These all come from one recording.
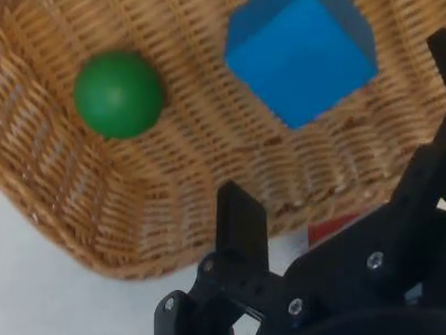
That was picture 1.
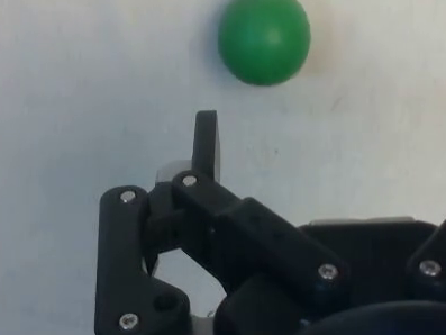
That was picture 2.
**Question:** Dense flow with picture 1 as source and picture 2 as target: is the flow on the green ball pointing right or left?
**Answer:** Right

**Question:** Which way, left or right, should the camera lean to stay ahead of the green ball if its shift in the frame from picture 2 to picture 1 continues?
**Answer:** Left

